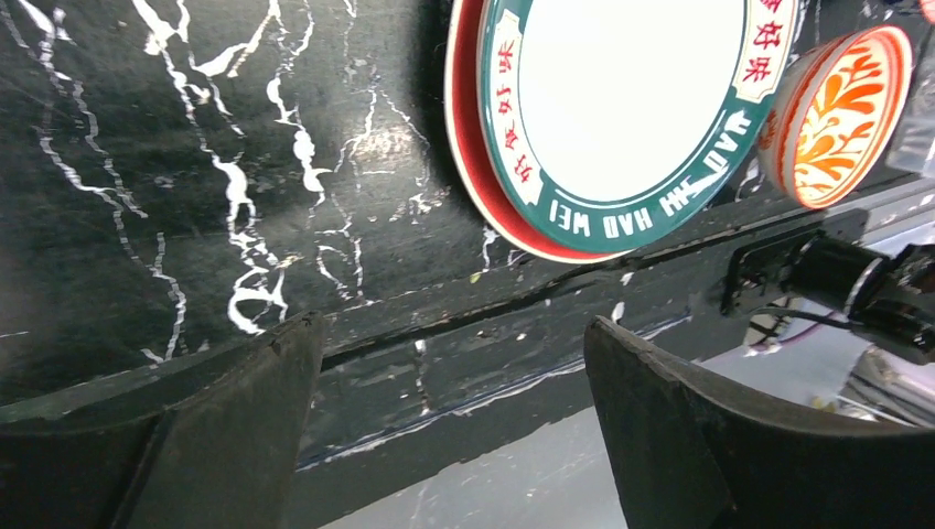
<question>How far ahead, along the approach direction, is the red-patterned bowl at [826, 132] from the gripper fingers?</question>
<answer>224mm</answer>
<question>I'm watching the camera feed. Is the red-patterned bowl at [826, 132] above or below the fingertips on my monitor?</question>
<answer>above</answer>
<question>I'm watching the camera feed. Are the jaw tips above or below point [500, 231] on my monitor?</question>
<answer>below</answer>
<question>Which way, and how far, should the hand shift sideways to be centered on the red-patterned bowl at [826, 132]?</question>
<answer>right by 279mm</answer>
